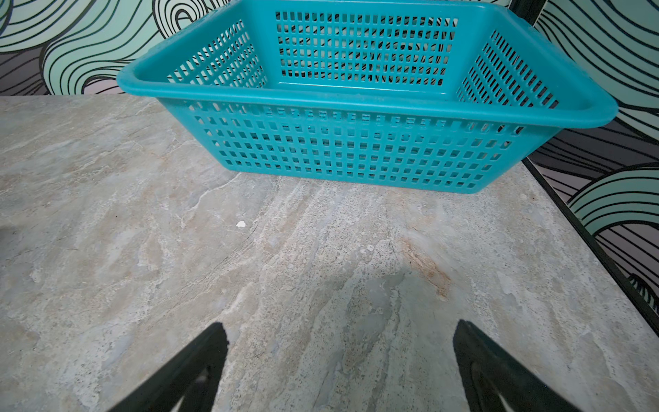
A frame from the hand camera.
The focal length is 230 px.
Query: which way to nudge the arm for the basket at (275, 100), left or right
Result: left
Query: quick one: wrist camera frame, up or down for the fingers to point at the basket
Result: up
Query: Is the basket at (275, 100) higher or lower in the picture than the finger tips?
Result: higher
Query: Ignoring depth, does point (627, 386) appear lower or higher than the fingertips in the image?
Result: lower
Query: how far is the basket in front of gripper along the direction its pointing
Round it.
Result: about 4 inches
